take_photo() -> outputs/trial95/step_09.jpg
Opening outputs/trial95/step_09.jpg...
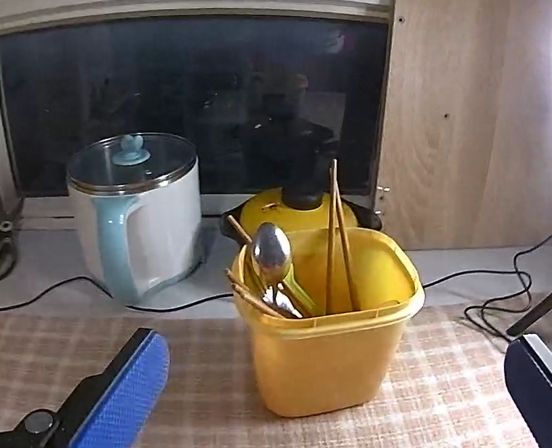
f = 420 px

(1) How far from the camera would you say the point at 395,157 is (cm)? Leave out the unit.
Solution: 54.3
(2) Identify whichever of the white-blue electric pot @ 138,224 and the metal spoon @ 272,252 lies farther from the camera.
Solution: white-blue electric pot
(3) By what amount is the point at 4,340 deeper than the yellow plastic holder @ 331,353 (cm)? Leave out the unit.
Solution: 10.8
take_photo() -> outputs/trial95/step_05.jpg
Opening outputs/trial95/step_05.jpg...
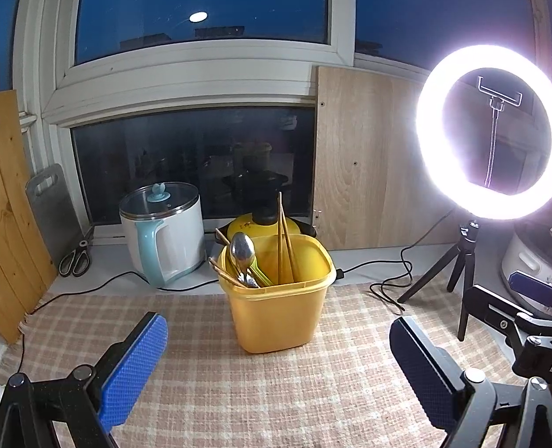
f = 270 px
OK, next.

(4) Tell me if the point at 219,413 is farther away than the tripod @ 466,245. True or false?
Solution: false
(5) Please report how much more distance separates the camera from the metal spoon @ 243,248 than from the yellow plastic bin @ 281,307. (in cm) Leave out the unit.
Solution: 5.2
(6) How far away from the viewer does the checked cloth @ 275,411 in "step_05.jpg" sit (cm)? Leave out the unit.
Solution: 28.7
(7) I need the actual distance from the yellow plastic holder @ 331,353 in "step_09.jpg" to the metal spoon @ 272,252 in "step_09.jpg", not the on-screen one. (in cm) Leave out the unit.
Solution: 9.9
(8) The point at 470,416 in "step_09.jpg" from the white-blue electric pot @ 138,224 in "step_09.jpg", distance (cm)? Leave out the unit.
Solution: 40.2
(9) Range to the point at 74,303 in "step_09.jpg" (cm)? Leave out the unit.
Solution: 48.2
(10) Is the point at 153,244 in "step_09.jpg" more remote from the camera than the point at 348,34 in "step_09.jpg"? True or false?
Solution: false
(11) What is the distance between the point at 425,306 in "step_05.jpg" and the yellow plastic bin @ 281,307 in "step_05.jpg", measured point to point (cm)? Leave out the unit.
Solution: 32.4
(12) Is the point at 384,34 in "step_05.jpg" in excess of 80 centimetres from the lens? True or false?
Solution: false
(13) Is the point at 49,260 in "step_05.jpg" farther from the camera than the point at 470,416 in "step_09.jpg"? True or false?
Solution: true
